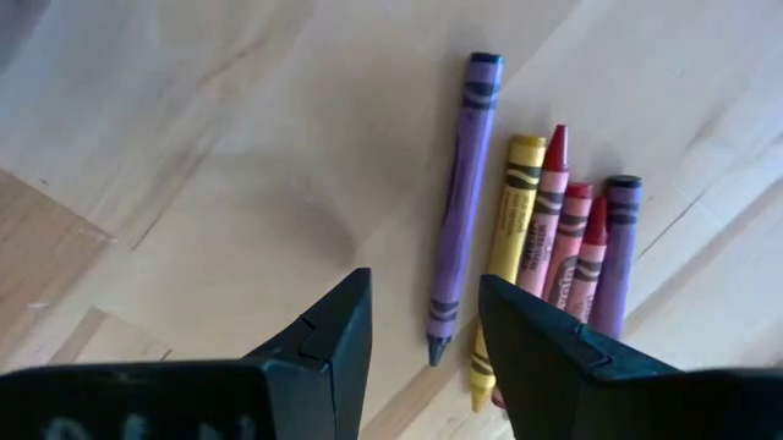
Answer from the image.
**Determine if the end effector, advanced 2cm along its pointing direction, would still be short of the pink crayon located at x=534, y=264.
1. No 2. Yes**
1

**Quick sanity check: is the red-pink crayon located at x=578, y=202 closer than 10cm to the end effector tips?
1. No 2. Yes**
2

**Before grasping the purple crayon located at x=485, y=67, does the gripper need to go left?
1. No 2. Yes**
1

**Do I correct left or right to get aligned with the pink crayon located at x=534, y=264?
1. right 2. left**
1

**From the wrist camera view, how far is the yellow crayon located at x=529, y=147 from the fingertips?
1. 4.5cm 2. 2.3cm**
1

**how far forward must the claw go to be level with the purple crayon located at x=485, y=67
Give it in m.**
0.010m

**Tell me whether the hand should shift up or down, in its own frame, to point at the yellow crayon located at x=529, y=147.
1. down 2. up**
2

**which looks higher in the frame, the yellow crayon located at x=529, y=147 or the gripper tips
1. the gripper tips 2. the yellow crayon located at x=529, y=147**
2

